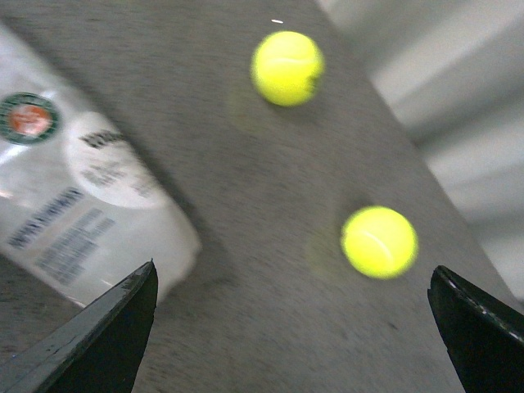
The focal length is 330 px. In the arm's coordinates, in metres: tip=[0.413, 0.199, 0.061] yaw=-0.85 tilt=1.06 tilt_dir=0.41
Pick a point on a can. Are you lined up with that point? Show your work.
Can: at (74, 205)
Where the gripper would land if lowered vertically: (161, 319)
Gap right in the picture ≈ -0.067 m
Gap up in the picture ≈ 0.046 m
Picture right, in the arm's axes = (cos(yaw), sin(yaw)) = (cos(-0.85), sin(-0.85)) = (0.660, -0.751)
Picture up, in the arm's axes = (-sin(yaw), cos(yaw)) = (0.751, 0.660)
Move = gap right * picture right + gap up * picture up = -0.067 * (0.660, -0.751) + 0.046 * (0.751, 0.660) = (-0.010, 0.081) m
Target = tip + move = (0.413, 0.199) + (-0.010, 0.081) = (0.403, 0.280) m
Distance to move = sqrt((-0.010)^2 + 0.081^2) = 0.082 m
Lined up (within 0.02 m)? 0.082 >= 0.02, so no
